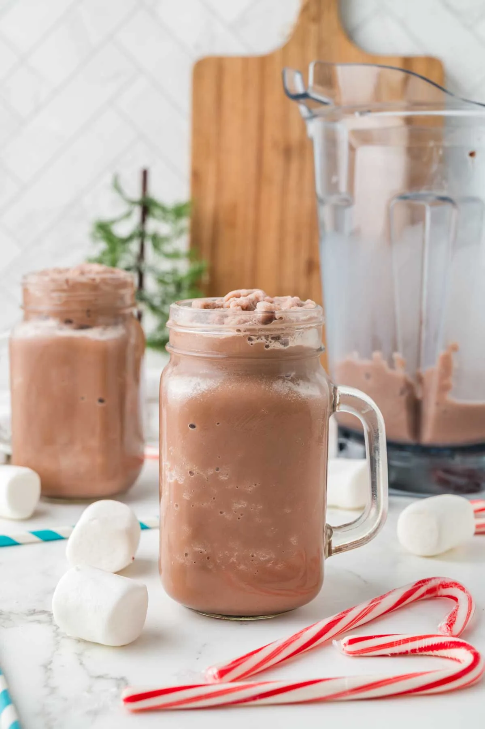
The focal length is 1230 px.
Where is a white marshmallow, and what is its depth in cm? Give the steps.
Location: (100, 606)
Edge pixels: (54, 595), (145, 617)
Apparent size = √((145 - 54)² + (617 - 595)²) = 94 px
Physical size ≈ 3.8 cm
Distance from the camera = focal length × physical size / apparent size = 1230 × 3.8 / 94 = 49.7 cm
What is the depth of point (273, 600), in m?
0.514
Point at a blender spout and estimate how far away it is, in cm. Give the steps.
Location: (301, 92)
Edge pixels: (282, 70), (312, 115)
Apparent size = √((312 - 282)² + (115 - 70)²) = 54 px
Physical size ≈ 3.1 cm
Distance from the camera = focal length × physical size / apparent size = 1230 × 3.1 / 54 = 70.6 cm
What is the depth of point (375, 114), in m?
0.667
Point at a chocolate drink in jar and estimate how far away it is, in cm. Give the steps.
Location: (247, 455)
Edge pixels: (245, 616), (250, 289)
Apparent size = √((250 - 245)² + (616 - 289)²) = 327 px
Physical size ≈ 13.6 cm
Distance from the camera = focal length × physical size / apparent size = 1230 × 13.6 / 327 = 51.2 cm
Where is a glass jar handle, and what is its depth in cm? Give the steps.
Location: (376, 469)
Edge pixels: (360, 546), (365, 394)
Apparent size = √((365 - 360)² + (546 - 394)²) = 152 px
Physical size ≈ 6.7 cm
Distance from the camera = focal length × physical size / apparent size = 1230 × 6.7 / 152 = 54.2 cm
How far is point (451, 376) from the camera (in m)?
0.680
